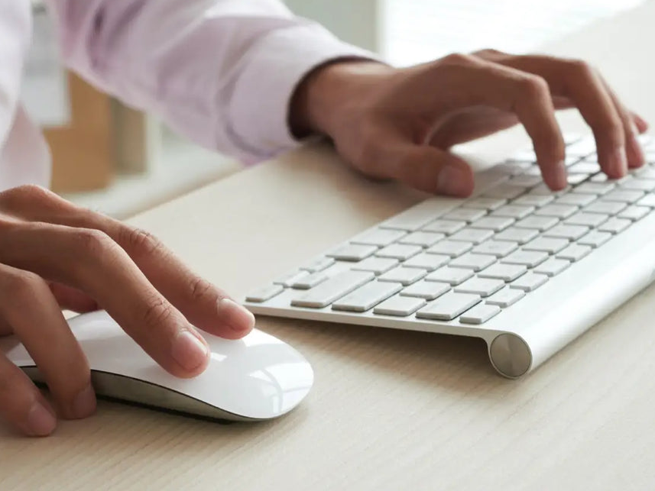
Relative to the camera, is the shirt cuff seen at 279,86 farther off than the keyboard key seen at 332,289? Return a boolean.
True
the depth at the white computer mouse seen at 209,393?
About 60.9 cm
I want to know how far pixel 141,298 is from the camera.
About 62.3 cm
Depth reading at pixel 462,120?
About 84.2 cm
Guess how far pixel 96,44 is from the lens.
About 103.6 cm
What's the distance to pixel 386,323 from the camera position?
About 65.6 cm
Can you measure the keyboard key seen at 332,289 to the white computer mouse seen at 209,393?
About 9.1 cm
